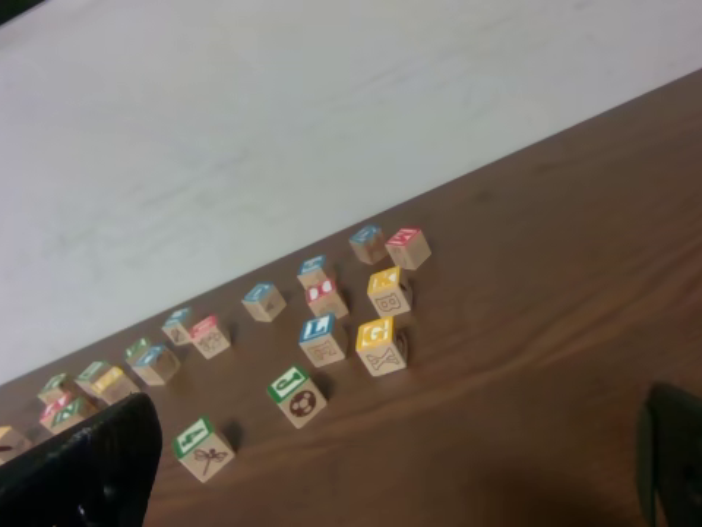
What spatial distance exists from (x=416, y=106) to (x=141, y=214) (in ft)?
1.218

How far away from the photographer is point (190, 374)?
51.1cm

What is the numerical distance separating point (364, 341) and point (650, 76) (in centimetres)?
49.4

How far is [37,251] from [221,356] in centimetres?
32.4

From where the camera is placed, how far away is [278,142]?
58.4cm

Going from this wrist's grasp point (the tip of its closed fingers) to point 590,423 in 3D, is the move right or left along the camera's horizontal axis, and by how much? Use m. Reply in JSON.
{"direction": "right", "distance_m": 0.125}

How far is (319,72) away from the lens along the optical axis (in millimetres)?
546

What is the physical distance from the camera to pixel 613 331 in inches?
11.64

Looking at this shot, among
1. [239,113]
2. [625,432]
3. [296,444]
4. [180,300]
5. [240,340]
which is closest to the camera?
[625,432]

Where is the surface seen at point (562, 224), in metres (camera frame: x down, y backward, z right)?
(-0.035, -0.417, 0.193)

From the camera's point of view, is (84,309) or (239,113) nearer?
(239,113)

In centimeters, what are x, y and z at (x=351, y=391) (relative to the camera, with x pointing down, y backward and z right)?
(9.9, -37.1, 0.1)

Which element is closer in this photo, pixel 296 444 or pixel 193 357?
pixel 296 444

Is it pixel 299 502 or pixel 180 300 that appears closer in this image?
pixel 299 502

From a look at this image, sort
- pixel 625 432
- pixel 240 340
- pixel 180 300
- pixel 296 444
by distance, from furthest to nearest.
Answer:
pixel 180 300 > pixel 240 340 > pixel 296 444 > pixel 625 432

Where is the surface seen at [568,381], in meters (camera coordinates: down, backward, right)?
(0.073, -0.283, 0.135)

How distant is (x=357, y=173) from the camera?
0.603 metres

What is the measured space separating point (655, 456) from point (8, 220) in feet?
2.404

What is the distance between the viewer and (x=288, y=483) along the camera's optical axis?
32.6 centimetres

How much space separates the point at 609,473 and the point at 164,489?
32.2cm

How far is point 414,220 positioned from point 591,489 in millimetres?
379

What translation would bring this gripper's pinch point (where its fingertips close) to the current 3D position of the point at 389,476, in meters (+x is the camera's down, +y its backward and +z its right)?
(0.097, -0.197, 0.016)

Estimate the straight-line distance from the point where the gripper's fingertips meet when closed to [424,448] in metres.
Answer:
0.220

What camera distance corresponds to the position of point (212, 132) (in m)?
0.577

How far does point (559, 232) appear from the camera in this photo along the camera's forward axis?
411 millimetres

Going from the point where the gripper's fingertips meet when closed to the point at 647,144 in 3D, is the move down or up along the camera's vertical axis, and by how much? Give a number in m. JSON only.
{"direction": "up", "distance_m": 0.157}

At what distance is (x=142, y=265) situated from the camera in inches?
25.99
